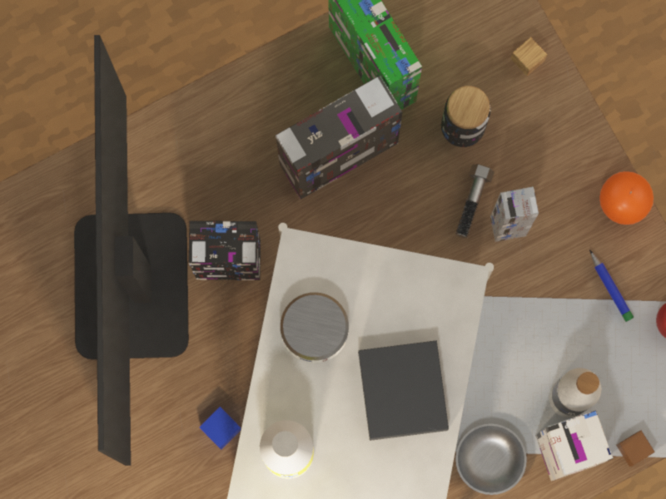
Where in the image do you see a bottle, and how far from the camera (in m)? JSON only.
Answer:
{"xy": [286, 449], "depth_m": 2.288}

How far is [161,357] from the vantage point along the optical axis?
9.737 feet

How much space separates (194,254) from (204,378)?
0.233 meters

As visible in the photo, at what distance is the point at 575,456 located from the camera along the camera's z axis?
2.772 metres

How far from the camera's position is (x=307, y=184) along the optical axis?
293.1 cm

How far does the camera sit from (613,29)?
12.929ft

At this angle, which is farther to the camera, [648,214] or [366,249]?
[648,214]

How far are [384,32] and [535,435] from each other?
639 mm

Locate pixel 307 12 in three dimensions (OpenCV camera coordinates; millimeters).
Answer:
(-50, -471, 3947)

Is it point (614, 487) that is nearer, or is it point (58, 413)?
point (58, 413)

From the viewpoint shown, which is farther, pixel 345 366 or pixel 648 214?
pixel 648 214

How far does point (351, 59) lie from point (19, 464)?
2.586ft

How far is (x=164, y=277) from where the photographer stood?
2986 mm

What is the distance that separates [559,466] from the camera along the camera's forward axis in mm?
2790

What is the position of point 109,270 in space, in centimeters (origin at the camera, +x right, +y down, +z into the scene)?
(-29.9, 2.8, 265.8)

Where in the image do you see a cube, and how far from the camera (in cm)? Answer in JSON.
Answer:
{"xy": [221, 427], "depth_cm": 291.6}

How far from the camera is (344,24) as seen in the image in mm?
2906

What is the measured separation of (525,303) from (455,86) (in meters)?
0.352

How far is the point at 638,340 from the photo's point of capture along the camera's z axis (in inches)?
117.17
